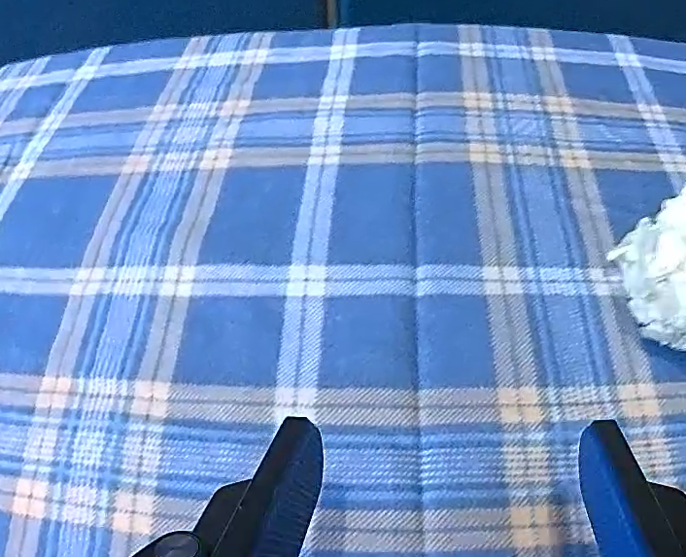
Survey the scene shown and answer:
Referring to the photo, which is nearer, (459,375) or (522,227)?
(459,375)

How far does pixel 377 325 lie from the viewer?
0.632 ft

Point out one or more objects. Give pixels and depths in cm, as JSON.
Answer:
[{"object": "blue checked tablecloth", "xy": [276, 243], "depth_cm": 21.9}]

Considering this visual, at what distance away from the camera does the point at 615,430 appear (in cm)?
10.6

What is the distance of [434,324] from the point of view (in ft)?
0.627

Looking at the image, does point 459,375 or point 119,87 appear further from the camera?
point 119,87

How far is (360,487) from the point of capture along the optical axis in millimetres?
160

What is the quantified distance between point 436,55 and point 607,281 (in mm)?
156

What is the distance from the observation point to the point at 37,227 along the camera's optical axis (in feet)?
0.775

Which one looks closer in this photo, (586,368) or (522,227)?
(586,368)

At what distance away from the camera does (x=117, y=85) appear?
30.0cm

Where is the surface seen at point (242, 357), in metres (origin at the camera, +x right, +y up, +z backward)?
(-0.033, -0.025, -0.189)

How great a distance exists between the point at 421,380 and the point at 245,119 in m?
0.153

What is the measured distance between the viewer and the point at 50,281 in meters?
0.217

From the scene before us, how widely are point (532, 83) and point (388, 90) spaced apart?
7.1cm

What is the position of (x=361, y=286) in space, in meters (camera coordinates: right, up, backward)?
(0.006, -0.003, -0.203)

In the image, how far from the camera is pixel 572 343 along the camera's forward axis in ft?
0.595

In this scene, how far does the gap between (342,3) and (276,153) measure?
286 mm
